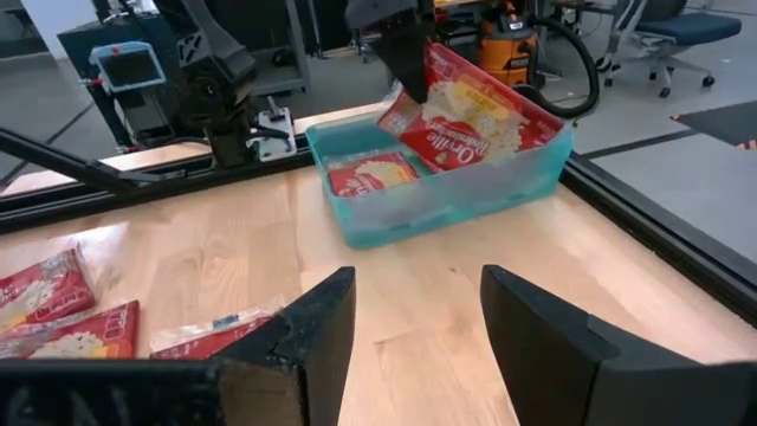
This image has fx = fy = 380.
[request] from the fingertips, is the black frame rail @ (662,225) under 200 millimetres away
Return a boolean.
[reply] False
[request] Distance the end effector must still advance to draw even with the basket @ (440,188)? Don't use digits.
[reply] Two hundred forty-seven millimetres.
[request] How far to the side of the end effector does the basket @ (440,188) lie? Don't use digits.
[reply] Forty-five millimetres right.
